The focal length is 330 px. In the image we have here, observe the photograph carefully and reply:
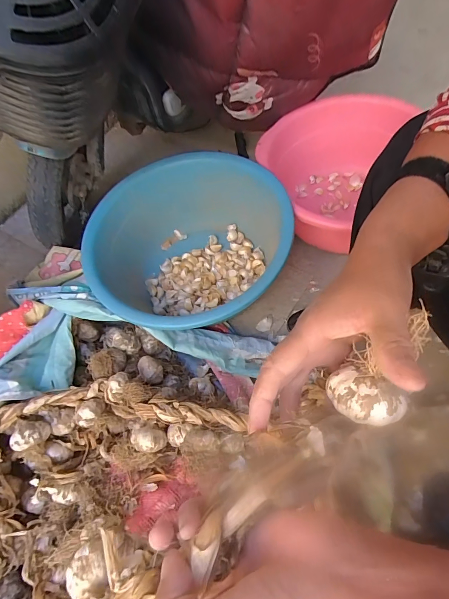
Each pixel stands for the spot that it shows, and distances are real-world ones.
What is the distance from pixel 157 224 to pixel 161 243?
2.02 inches

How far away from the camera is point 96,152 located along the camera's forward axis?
811 millimetres

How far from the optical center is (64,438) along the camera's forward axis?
56.4 cm

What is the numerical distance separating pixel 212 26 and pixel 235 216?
346mm

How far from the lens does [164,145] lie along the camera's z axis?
1085 mm

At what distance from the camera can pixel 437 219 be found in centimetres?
24.1

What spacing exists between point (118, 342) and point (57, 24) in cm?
44.4

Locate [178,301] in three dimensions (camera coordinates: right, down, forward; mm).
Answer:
(-99, 11, 764)

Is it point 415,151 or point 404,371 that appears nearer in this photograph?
point 404,371

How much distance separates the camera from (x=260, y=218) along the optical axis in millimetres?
812

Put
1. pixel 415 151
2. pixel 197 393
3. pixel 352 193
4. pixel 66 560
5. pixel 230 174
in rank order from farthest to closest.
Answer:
pixel 352 193 > pixel 230 174 > pixel 197 393 > pixel 66 560 > pixel 415 151

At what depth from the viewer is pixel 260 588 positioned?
0.14 m

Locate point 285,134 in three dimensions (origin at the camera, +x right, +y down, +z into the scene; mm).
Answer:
(154, -390, 840)

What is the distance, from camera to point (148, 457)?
52.0cm

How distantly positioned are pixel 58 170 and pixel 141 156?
45.0cm

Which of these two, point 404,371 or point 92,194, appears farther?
point 92,194

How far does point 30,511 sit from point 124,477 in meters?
0.16

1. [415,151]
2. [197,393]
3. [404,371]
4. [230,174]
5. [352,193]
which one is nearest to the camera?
[404,371]

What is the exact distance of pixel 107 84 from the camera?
516mm

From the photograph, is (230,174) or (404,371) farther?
(230,174)

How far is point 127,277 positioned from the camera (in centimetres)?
78.7

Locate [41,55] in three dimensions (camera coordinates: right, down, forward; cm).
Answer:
(-20.0, -26.4, 42.1)

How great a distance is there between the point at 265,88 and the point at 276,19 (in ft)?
0.49
